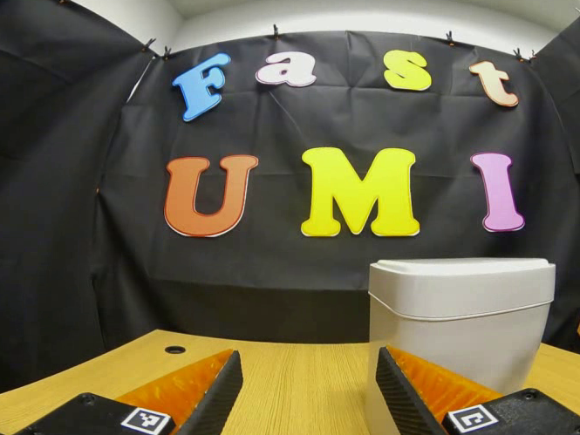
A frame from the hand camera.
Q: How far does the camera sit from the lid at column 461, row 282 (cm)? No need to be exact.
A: 18 centimeters
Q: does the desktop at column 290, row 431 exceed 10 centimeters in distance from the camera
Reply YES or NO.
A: YES
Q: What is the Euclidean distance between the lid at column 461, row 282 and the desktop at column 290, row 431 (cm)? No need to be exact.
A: 32 centimeters
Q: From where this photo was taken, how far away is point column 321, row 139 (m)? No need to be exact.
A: 0.76 meters
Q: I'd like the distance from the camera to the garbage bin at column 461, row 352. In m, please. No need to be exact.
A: 0.18 meters
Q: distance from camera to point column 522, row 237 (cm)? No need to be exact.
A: 63 centimeters
